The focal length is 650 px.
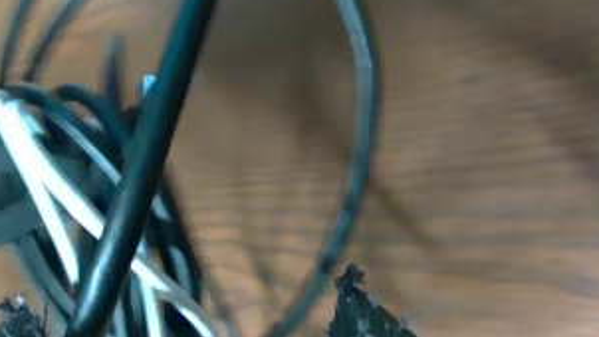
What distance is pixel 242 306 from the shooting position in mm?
281

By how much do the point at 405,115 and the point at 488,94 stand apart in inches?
1.22

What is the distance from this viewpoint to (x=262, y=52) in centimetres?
30.5

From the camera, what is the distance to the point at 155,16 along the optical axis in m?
0.389

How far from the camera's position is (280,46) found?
29.7 cm

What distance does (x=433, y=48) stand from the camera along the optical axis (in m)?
0.237

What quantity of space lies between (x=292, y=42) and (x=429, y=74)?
0.077m

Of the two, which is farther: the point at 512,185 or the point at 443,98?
the point at 443,98

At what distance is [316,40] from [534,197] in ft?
0.382

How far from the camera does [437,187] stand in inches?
8.88

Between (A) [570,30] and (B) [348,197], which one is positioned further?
(B) [348,197]

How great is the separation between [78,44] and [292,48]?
0.245 metres

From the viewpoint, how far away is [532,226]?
0.201 meters

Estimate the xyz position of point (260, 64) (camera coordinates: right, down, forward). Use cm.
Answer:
(-1.9, -4.9, 30.4)

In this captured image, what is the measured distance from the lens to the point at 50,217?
0.508ft

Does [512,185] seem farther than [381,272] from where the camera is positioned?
No

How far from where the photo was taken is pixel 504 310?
0.203 metres

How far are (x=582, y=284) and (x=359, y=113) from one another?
9.6cm

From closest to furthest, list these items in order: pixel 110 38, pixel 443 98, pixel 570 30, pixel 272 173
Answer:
pixel 570 30 < pixel 443 98 < pixel 272 173 < pixel 110 38

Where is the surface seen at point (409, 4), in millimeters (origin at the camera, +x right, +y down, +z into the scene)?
(40, -61, 248)

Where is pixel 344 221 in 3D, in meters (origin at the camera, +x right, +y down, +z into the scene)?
(0.015, 0.019, 0.250)

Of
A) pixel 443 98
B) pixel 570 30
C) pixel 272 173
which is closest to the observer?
pixel 570 30

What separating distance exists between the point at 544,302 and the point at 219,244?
14.7 cm
